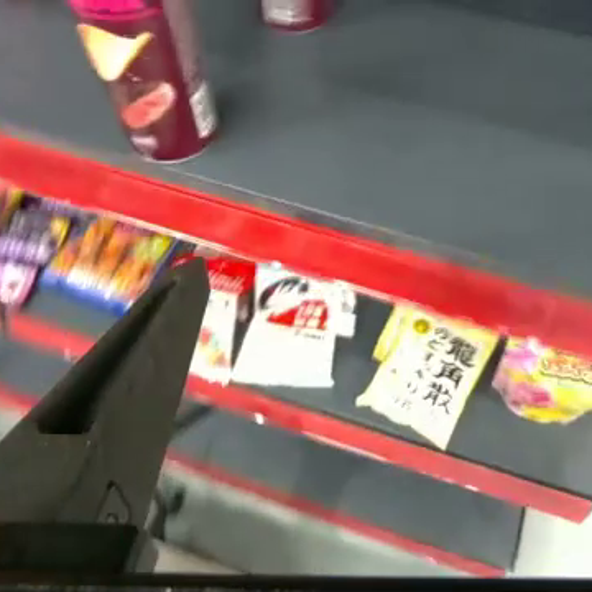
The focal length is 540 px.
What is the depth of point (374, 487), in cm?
110.7
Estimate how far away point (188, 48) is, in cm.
33.8
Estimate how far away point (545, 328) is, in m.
0.363
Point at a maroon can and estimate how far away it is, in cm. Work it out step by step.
Pixel: (137, 32)
Opposite edges: (108, 85), (197, 59)
Apparent span = sqrt((197 - 108)**2 + (85 - 59)**2) = 93 px
Actual span ~ 5.7 cm
Distance from the camera = focal length * actual span / apparent span = 540 * 5.7 / 93 = 33.1 cm
